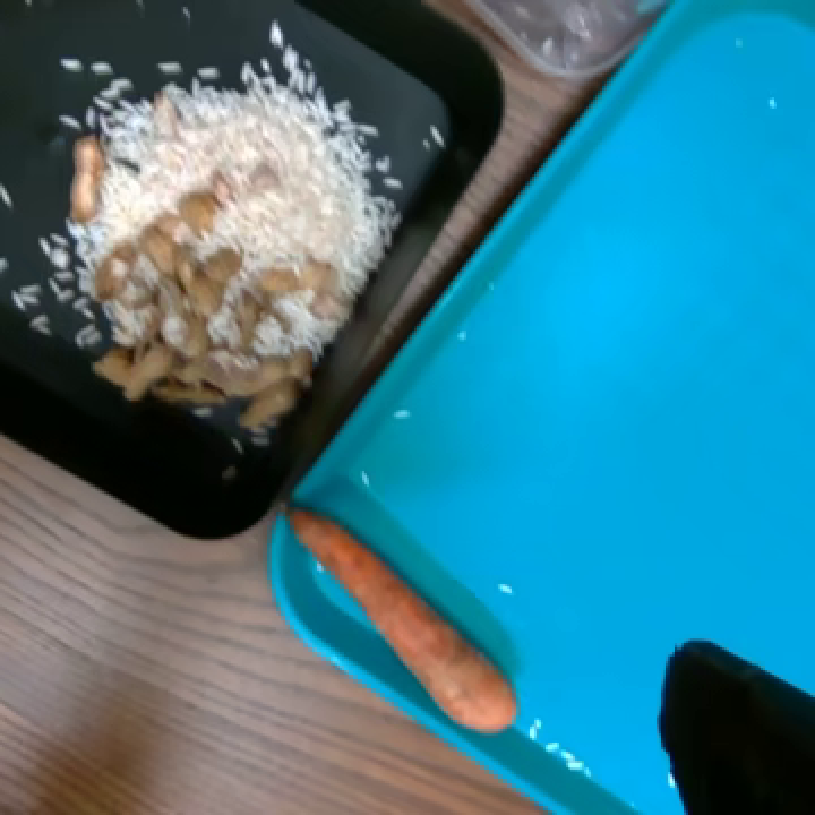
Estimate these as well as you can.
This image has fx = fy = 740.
Operator: Relative to the teal tray at (687, 440), is steering to the right a move toward or away from it?
Robot: toward
Operator: If the gripper visits the carrot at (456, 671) and then comes home, is the outward part of the trip rightward as seen from the wrist camera?
Robot: yes
Operator: Say the teal tray at (687, 440) is blown leftward. Does it drift toward the edge or the middle of the image?
Robot: the middle
